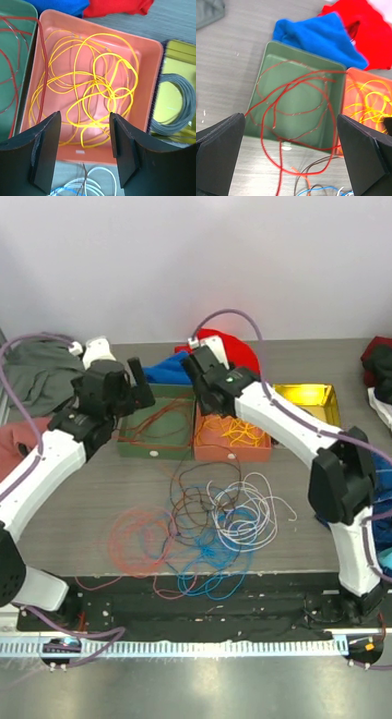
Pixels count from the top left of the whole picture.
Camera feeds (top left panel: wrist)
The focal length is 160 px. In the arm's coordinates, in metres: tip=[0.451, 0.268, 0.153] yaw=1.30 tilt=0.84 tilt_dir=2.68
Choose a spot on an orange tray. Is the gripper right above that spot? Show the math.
Orange tray: at (145, 73)
Spot straight below the gripper: (71, 104)
Error right in the image ≈ 0.123 m
Error up in the image ≈ 0.054 m
Image right, in the arm's axes = (cos(yaw), sin(yaw)) = (cos(1.30), sin(1.30)) = (0.267, 0.964)
Image up, in the arm's axes = (-sin(yaw), cos(yaw)) = (-0.964, 0.267)
Move = error right · image right + error up · image up = 0.123 · (0.267, 0.964) + 0.054 · (-0.964, 0.267) = (-0.019, 0.133) m
Goal = tip + move = (0.451, 0.268) + (-0.019, 0.133) = (0.432, 0.401) m
Distance to move = √((-0.019)² + 0.133²) = 0.134 m
Lined up (within 0.02 m)? 0.134 ≥ 0.02, so no
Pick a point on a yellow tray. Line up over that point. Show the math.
Yellow tray: at (174, 52)
Spot straight below the gripper: (71, 104)
Error right in the image ≈ 0.194 m
Error up in the image ≈ 0.097 m
Image right, in the arm's axes = (cos(yaw), sin(yaw)) = (cos(1.30), sin(1.30)) = (0.267, 0.964)
Image up, in the arm's axes = (-sin(yaw), cos(yaw)) = (-0.964, 0.267)
Move = error right · image right + error up · image up = 0.194 · (0.267, 0.964) + 0.097 · (-0.964, 0.267) = (-0.042, 0.213) m
Goal = tip + move = (0.451, 0.268) + (-0.042, 0.213) = (0.409, 0.481) m
Distance to move = √((-0.042)² + 0.213²) = 0.217 m
Lined up to begin with (within 0.02 m)? 0.217 ≥ 0.02, so no
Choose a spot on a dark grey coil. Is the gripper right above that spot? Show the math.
Dark grey coil: at (178, 106)
Spot straight below the gripper: (71, 104)
Error right in the image ≈ 0.222 m
Error up in the image ≈ -0.007 m
Image right, in the arm's axes = (cos(yaw), sin(yaw)) = (cos(1.30), sin(1.30)) = (0.267, 0.964)
Image up, in the arm's axes = (-sin(yaw), cos(yaw)) = (-0.964, 0.267)
Move = error right · image right + error up · image up = 0.222 · (0.267, 0.964) + (-0.007) · (-0.964, 0.267) = (0.066, 0.212) m
Goal = tip + move = (0.451, 0.268) + (0.066, 0.212) = (0.517, 0.480) m
Distance to move = √(0.066² + 0.212²) = 0.222 m
Lined up (within 0.02 m)? 0.222 ≥ 0.02, so no
